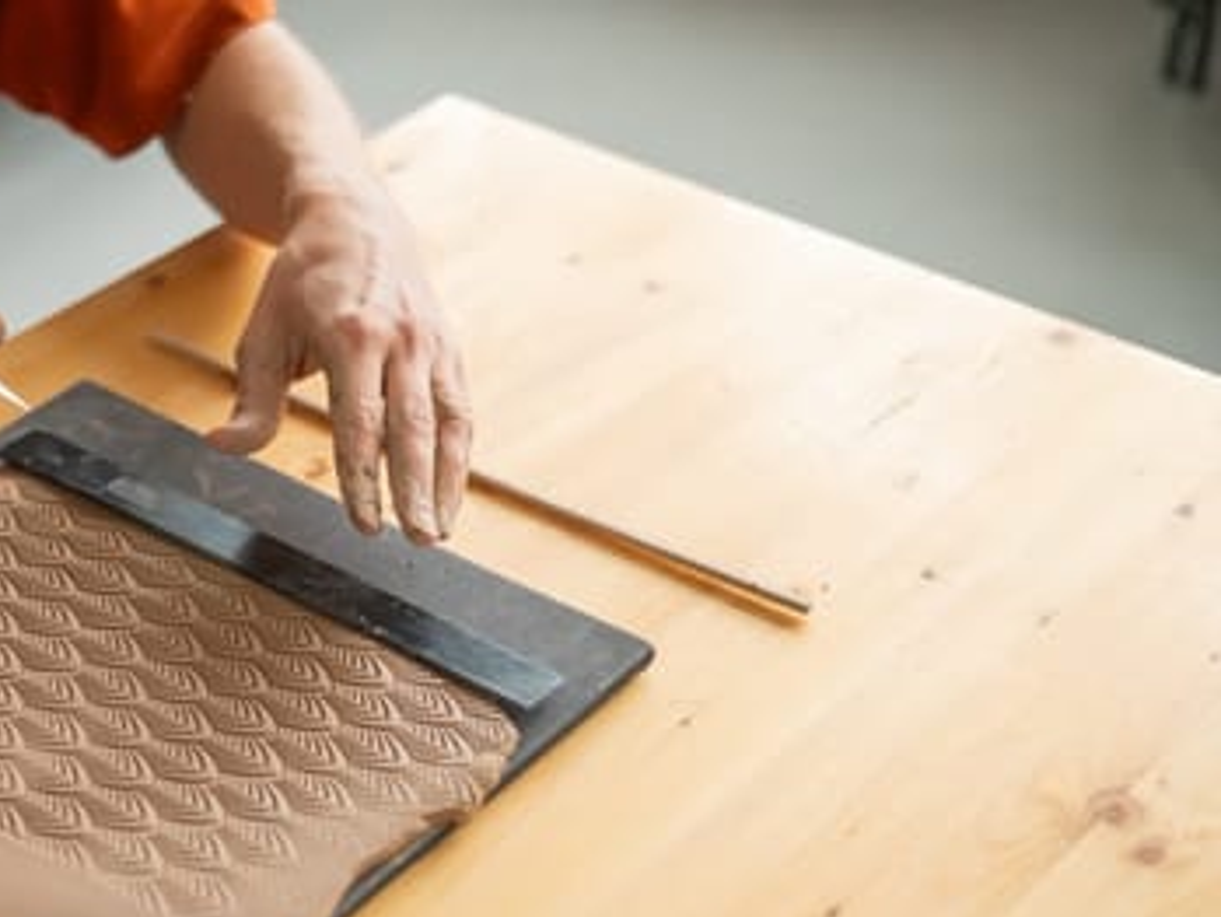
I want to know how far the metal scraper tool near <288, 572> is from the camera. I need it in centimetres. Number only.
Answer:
164.2
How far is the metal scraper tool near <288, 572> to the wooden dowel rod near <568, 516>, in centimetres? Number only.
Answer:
16.3
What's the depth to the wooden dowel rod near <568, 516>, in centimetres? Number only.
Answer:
171.8
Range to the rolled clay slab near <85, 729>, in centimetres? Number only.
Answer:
153.3
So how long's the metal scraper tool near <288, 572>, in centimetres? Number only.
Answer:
28.7
